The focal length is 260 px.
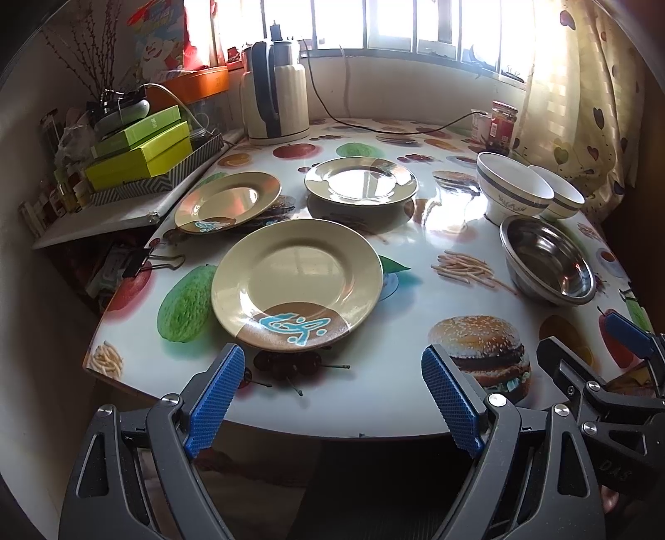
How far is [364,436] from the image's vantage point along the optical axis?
138 mm

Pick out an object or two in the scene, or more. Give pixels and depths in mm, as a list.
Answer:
- glossy table (416, 407): 148 mm

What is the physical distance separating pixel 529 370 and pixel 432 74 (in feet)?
2.523

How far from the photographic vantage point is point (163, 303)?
0.704ft

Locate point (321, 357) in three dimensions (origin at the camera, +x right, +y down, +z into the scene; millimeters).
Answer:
(-7, 56, 177)

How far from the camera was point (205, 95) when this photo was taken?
45.1cm

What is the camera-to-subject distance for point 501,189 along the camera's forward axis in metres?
0.223

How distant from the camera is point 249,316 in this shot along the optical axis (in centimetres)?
19.4

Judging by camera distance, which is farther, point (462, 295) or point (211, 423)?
point (462, 295)

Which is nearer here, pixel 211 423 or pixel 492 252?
pixel 211 423

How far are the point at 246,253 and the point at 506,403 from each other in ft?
0.775

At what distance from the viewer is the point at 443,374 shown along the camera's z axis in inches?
3.47

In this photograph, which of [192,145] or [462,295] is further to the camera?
[192,145]

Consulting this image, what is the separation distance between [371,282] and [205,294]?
153 millimetres

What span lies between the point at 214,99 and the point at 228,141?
0.459 ft

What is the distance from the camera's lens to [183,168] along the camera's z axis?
0.408 m

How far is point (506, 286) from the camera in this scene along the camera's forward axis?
0.209 meters

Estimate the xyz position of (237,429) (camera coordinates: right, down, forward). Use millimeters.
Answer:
(-63, 103, 144)
